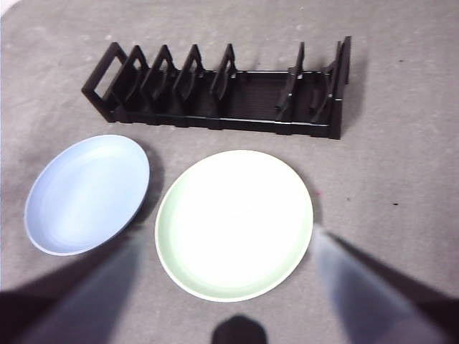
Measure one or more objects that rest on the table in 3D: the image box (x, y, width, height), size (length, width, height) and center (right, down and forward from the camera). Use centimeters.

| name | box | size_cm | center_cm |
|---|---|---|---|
| black dish rack | [82, 37, 269, 102] | [39.9, 13.5, 7.4] | [-2.6, -14.0, 51.0] |

